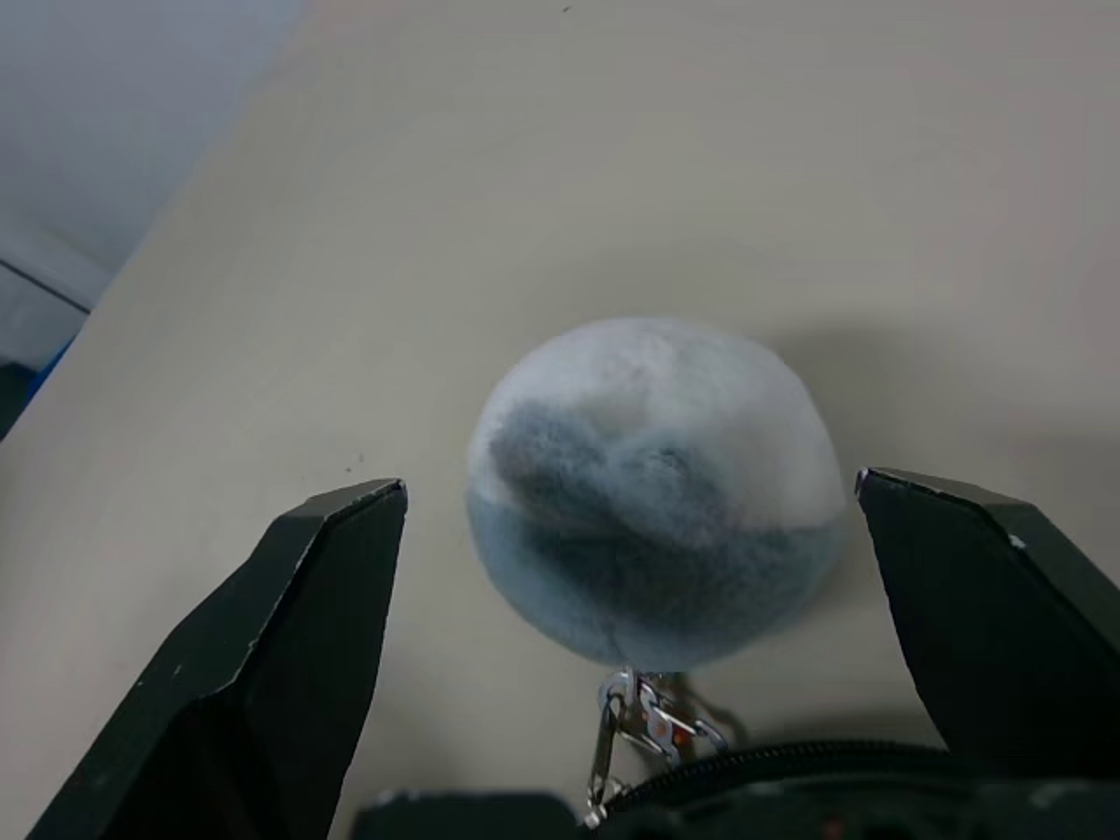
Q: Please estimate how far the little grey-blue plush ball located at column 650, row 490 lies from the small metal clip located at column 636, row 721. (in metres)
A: Roughly 0.068 metres in a straight line.
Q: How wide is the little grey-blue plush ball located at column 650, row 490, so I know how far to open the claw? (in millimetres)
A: Approximately 62 millimetres.
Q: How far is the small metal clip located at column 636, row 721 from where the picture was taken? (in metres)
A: 0.144 metres.
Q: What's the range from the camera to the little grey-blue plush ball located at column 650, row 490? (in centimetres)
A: I'd estimate 10.2 centimetres.
